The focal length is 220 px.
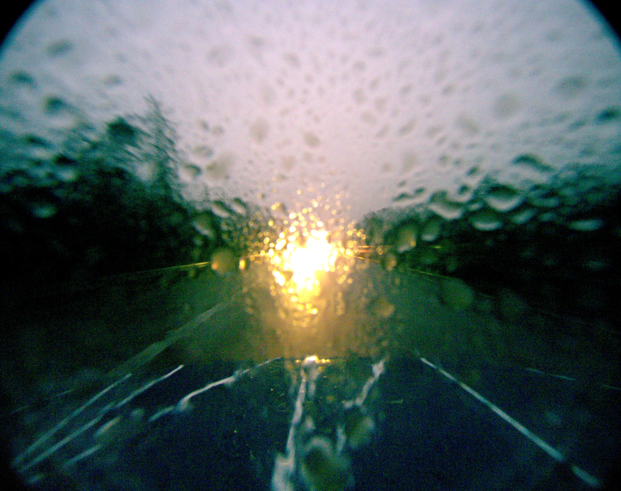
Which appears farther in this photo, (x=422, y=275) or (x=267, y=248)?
(x=267, y=248)

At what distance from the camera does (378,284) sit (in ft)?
29.9

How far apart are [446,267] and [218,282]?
1235 cm

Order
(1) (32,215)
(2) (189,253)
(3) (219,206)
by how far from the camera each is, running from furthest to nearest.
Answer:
(3) (219,206)
(1) (32,215)
(2) (189,253)

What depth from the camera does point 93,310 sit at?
6.38 metres

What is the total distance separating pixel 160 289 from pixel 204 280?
2433 mm

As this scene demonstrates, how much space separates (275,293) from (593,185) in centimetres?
5387

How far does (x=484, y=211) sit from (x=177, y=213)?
57.0 metres

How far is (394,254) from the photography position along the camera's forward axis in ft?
57.8

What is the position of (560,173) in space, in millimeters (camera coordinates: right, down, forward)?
(47126, -13995, 41230)

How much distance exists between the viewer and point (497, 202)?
4170 cm

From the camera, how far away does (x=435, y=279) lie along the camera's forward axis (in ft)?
32.2

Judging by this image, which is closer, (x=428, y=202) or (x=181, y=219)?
(x=181, y=219)

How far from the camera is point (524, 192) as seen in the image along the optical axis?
4742 centimetres

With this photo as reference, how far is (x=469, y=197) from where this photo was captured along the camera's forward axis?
57.9 metres

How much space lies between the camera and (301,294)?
20.6 feet

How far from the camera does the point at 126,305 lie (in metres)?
6.85

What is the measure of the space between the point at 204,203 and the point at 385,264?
249 feet

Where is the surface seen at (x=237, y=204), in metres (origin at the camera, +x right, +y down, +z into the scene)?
(-18.76, -10.81, 54.82)

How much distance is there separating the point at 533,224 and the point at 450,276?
3332 centimetres

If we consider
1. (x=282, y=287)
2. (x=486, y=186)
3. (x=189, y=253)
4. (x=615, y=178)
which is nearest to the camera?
(x=282, y=287)

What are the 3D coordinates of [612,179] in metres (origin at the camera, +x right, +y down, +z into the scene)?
(42.02, -9.51, 30.52)

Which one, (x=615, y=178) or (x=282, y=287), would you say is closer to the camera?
(x=282, y=287)
